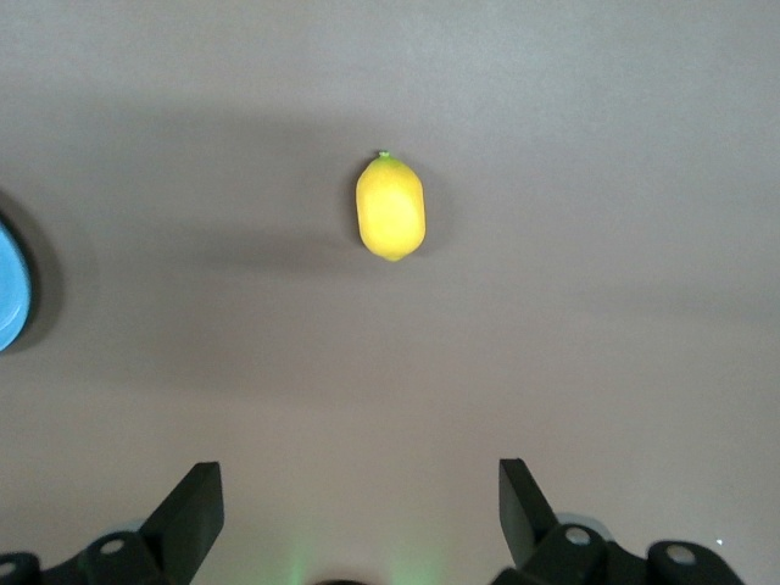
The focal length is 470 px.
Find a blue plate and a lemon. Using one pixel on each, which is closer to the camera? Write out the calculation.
Blue plate: at (15, 274), depth ~ 44.8 cm
Lemon: at (391, 207), depth ~ 37.8 cm
Compare the depths: 37.8 < 44.8
Answer: lemon
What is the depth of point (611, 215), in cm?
43.7
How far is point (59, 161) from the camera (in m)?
0.422
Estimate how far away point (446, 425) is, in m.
0.532
